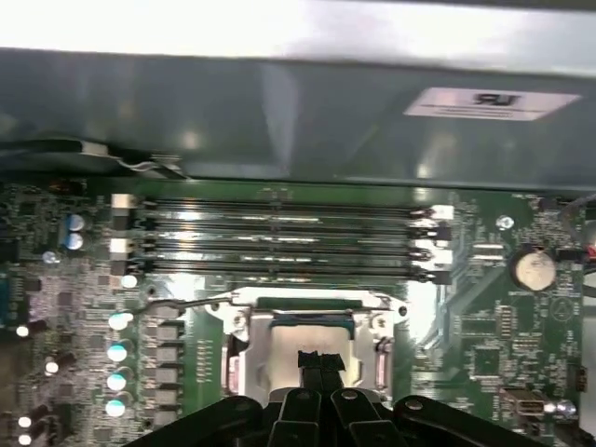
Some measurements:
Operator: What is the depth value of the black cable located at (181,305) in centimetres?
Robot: 18.4 centimetres
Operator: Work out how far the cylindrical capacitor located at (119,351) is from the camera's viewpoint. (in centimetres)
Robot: 17.5 centimetres
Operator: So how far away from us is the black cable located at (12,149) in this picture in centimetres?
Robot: 12.5 centimetres
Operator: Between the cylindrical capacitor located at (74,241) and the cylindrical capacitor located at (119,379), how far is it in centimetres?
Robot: 7.0 centimetres
